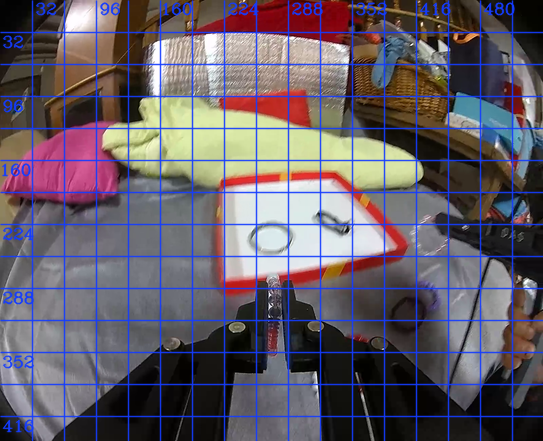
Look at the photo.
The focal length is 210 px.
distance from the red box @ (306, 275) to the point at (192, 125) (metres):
0.38
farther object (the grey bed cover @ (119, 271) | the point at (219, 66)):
point at (219, 66)
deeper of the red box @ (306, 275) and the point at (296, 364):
red box @ (306, 275)
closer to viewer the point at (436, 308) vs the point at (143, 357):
point at (143, 357)
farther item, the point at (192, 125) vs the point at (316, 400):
point at (192, 125)
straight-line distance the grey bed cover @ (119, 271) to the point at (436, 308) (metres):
0.45
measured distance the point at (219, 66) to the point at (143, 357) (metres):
1.06
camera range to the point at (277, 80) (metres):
0.80
